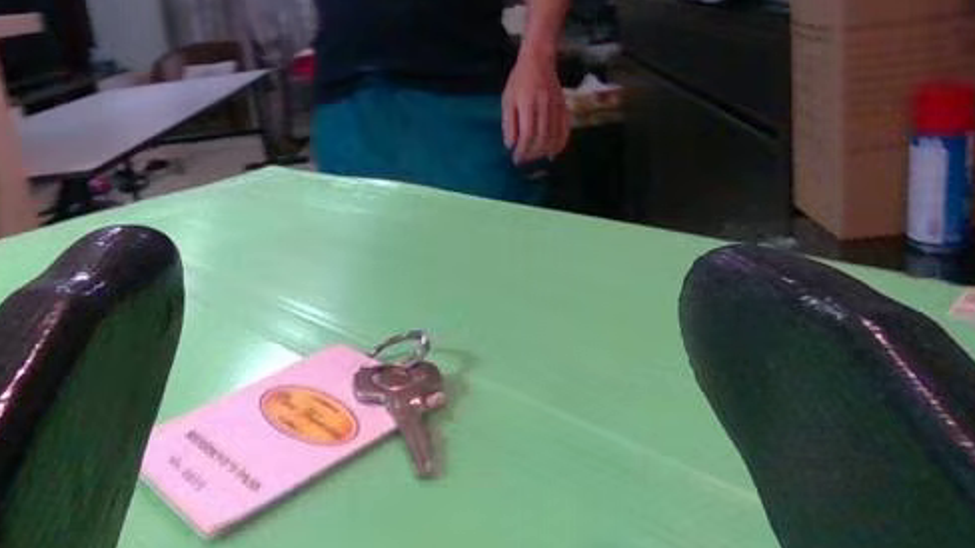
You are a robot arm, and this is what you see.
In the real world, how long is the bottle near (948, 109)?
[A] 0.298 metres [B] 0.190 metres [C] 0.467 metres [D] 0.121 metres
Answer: B
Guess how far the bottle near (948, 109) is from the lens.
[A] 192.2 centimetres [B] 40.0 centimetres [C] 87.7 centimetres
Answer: C
